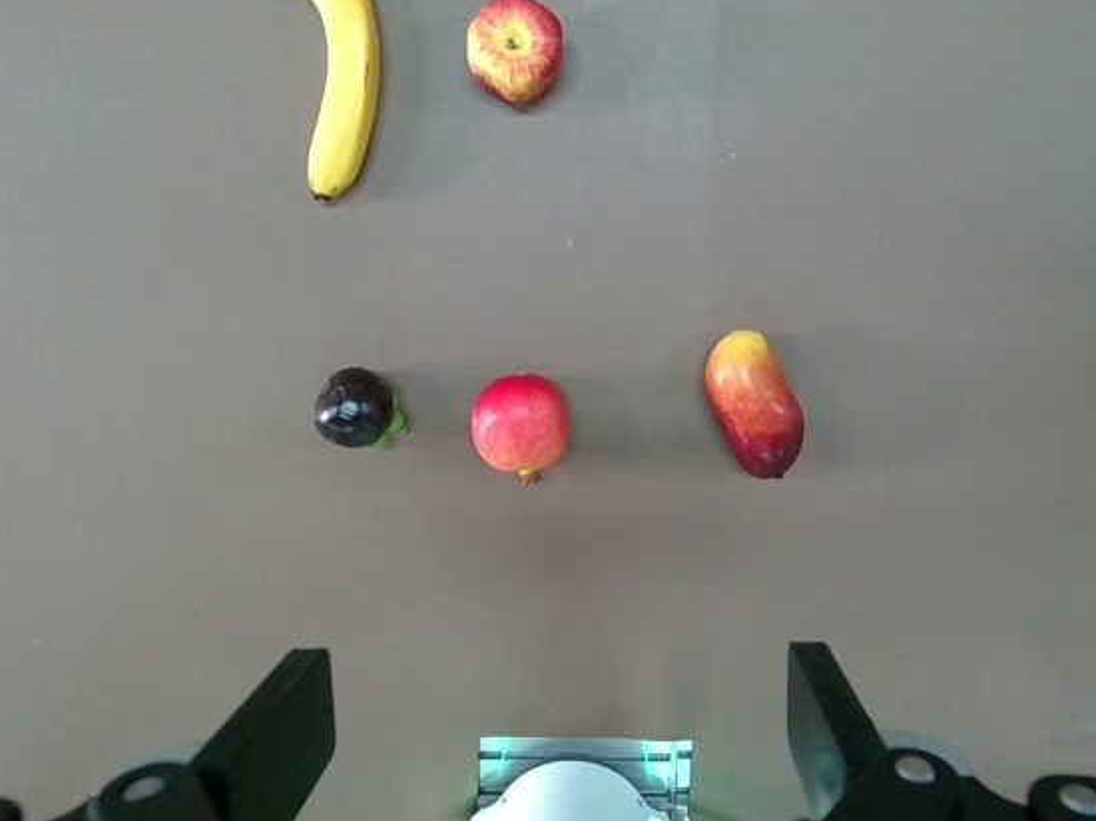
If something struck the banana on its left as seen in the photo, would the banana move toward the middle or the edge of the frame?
The middle

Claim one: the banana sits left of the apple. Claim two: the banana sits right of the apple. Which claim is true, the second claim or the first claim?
The first claim

